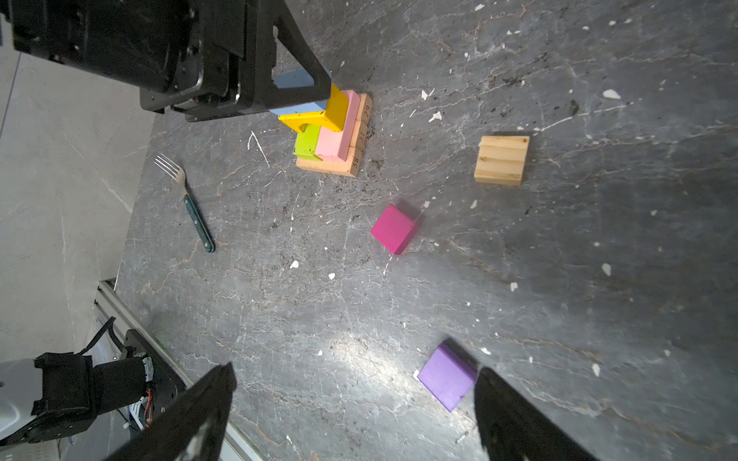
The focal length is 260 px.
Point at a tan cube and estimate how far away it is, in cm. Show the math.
Position in the image: (500, 160)
Endpoints: (497, 183), (505, 136)
Size in pixels = sqrt((505 - 497)**2 + (183 - 136)**2) = 48 px
Real size ~ 3.2 cm
Distance from the camera = focal length * real size / size in pixels = 260 * 3.2 / 48 = 17.3 cm
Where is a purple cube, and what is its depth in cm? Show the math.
Position in the image: (444, 375)
Endpoints: (432, 393), (462, 360)
Size in pixels = sqrt((462 - 432)**2 + (393 - 360)**2) = 45 px
Real size ~ 3.1 cm
Distance from the camera = focal length * real size / size in pixels = 260 * 3.1 / 45 = 17.9 cm
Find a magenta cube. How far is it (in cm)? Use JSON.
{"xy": [394, 229], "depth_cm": 21.5}
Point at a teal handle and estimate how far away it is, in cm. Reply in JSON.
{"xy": [187, 200], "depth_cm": 40.7}
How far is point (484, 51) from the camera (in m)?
0.210
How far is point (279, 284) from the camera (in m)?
0.295
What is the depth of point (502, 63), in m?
0.201
